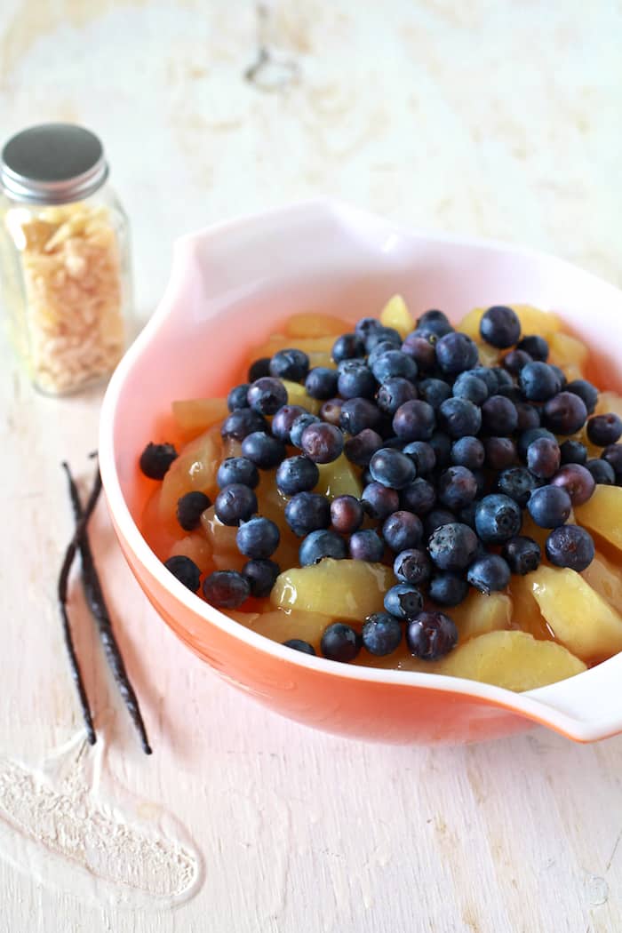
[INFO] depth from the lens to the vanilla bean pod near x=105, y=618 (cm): 56.9
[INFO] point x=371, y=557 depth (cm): 50.7
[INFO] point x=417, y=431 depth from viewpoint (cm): 52.4
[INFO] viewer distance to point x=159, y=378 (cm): 57.0
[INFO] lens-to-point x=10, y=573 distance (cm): 58.7
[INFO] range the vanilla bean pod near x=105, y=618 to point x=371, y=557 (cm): 12.1
